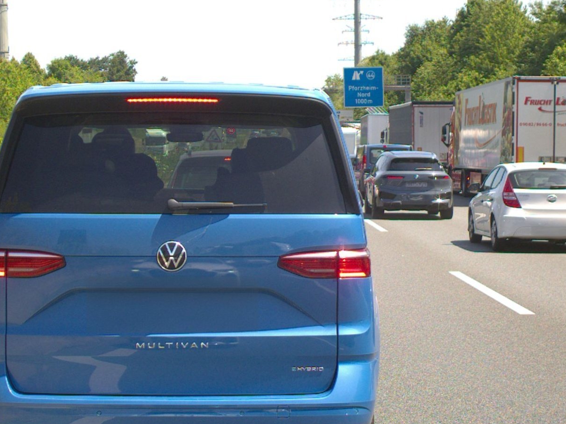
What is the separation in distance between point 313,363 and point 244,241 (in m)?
0.60

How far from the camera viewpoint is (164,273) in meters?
6.95

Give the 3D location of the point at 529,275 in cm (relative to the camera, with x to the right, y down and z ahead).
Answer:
(328, 84, 2158)

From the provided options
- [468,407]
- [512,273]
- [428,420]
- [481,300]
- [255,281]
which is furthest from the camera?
[512,273]

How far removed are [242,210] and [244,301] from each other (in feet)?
1.36

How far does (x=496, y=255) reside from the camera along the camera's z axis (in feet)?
85.2

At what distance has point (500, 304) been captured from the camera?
17.2m

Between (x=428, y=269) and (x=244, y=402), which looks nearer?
(x=244, y=402)

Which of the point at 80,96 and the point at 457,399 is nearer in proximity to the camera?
the point at 80,96

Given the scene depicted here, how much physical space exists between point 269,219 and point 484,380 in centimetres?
479

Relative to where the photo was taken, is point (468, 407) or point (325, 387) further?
point (468, 407)

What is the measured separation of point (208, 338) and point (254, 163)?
799mm

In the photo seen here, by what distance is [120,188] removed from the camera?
705 cm

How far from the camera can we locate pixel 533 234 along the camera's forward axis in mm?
26126

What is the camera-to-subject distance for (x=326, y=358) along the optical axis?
698 centimetres

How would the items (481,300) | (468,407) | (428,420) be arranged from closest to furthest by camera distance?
(428,420) → (468,407) → (481,300)

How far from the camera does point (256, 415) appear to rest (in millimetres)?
6876

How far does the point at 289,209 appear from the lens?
23.1 ft

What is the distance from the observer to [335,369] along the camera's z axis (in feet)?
22.9

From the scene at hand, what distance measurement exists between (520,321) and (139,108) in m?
9.12

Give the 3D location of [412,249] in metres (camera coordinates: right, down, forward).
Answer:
(2.20, 0.63, 27.32)

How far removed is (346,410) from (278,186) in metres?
1.01

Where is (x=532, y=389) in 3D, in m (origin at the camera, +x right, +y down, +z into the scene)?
(1.70, 1.20, 11.01)
